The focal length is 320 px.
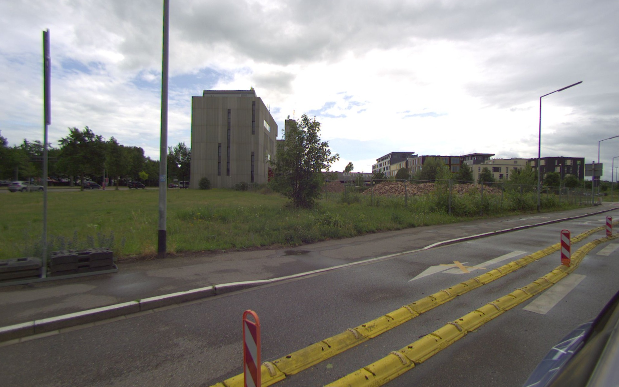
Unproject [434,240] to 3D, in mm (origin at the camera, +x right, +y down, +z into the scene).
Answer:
(3800, 1423, 9401)

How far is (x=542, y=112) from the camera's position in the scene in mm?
23400

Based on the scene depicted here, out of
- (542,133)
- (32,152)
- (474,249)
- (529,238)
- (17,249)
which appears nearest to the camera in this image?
(17,249)

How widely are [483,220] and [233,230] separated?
12.6 meters

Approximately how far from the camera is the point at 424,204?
1789 cm

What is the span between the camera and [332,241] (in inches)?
354

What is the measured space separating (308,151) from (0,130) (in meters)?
77.7

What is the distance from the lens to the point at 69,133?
2086 inches

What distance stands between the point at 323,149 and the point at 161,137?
42.3ft

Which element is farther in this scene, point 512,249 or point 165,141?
point 512,249

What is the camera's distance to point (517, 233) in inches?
467

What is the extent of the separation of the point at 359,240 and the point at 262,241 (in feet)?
9.64

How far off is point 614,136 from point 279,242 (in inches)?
2084

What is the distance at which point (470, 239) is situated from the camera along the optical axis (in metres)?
10.1

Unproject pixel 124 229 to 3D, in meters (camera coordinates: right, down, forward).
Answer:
(-5.34, 1.11, 9.44)

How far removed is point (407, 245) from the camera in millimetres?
8821

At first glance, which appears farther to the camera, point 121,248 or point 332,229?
point 332,229

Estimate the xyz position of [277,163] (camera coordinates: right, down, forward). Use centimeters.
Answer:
(-161, -145, 1821)

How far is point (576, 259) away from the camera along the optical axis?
6.93 metres

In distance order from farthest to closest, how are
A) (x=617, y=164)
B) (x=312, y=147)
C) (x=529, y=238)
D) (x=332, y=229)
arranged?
(x=617, y=164) > (x=312, y=147) > (x=529, y=238) > (x=332, y=229)

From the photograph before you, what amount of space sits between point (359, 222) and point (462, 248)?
345 centimetres

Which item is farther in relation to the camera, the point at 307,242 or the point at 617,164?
the point at 617,164

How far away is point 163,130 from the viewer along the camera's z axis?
6.25 m
